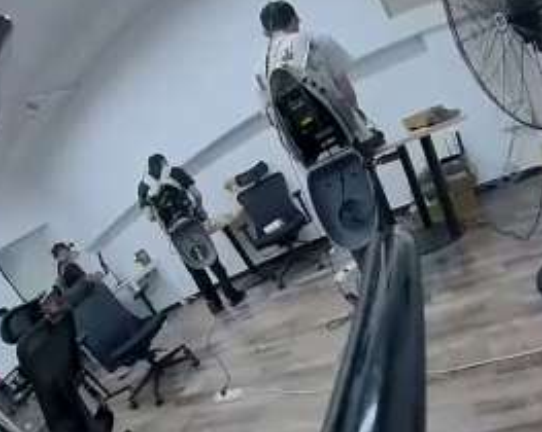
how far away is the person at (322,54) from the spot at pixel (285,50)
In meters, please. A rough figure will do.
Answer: 0.18
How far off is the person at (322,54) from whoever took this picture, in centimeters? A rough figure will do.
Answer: 153
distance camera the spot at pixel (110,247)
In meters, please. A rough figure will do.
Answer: 4.59
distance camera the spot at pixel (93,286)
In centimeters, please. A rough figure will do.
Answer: 274
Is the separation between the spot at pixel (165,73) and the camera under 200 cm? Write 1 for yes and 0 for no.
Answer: 0
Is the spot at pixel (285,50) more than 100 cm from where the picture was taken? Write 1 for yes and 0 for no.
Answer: 1
